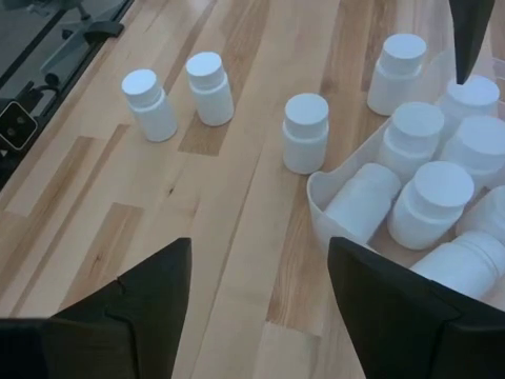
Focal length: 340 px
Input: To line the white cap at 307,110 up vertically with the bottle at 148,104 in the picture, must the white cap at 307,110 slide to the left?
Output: yes
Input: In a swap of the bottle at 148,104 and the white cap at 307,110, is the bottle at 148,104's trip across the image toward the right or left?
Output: right
